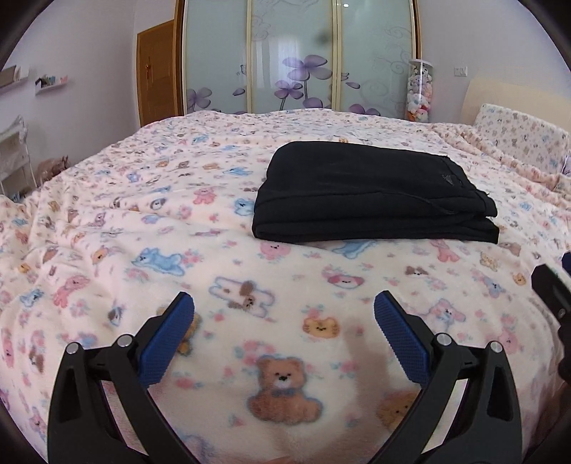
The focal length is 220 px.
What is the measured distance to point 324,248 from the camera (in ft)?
0.634

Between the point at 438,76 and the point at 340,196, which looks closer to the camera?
the point at 340,196

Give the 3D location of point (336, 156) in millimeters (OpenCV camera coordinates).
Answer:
(76, -113, 304)

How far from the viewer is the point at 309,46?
151.6 cm

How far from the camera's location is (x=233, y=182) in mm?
308

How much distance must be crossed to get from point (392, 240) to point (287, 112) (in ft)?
3.749

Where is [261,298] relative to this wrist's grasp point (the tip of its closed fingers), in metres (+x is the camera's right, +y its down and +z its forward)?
(-0.016, 0.009, 0.011)

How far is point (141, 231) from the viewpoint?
0.198 m

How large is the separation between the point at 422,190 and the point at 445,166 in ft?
0.484

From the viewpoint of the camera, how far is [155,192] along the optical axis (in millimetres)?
280

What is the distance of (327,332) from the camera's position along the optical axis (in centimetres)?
11.7

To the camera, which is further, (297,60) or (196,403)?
(297,60)

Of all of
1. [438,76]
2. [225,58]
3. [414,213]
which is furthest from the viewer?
[225,58]

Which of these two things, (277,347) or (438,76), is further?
(438,76)

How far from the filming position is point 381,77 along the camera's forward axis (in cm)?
162.6

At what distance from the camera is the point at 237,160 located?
39.0 centimetres

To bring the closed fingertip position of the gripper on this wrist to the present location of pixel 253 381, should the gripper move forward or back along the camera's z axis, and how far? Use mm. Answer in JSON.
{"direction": "back", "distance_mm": 41}

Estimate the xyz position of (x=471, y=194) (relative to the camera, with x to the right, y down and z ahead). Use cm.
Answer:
(24.2, -5.1, 20.5)

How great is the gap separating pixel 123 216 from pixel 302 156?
264 mm

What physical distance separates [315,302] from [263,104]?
87.06 inches

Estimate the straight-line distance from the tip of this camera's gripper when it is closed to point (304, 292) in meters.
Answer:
0.022

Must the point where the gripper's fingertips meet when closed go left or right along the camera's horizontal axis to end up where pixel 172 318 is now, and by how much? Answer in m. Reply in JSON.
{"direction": "left", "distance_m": 0.051}

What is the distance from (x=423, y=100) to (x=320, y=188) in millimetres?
2105

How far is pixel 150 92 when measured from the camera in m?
2.152

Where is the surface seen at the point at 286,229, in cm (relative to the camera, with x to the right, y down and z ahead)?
(0.1, -0.3, 19.5)

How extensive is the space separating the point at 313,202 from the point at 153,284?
0.498 ft

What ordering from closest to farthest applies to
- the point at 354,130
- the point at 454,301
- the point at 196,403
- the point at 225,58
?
the point at 196,403 → the point at 454,301 → the point at 354,130 → the point at 225,58
